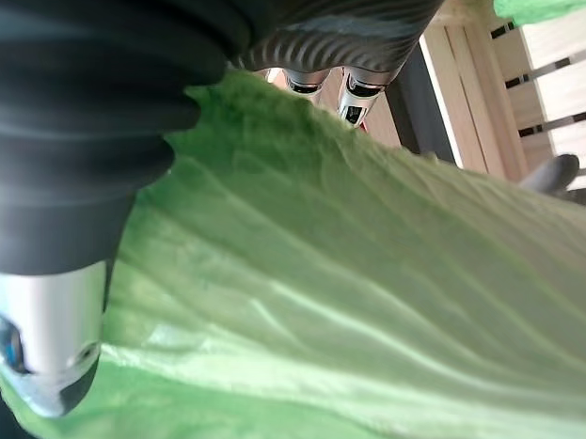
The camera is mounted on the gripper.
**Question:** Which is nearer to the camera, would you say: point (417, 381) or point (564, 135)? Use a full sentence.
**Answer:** Point (417, 381) and point (564, 135) differ in depth, and the closer of them is point (417, 381).

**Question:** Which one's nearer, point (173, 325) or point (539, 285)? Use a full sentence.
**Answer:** Measured from the camera, the closer of point (173, 325) and point (539, 285) is point (173, 325).

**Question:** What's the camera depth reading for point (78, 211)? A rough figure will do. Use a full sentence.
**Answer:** Relative to the camera, point (78, 211) sits at a depth of 0.05 m.

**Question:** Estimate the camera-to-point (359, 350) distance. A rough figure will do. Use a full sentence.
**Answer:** Measured from the camera, point (359, 350) is 0.10 m away.

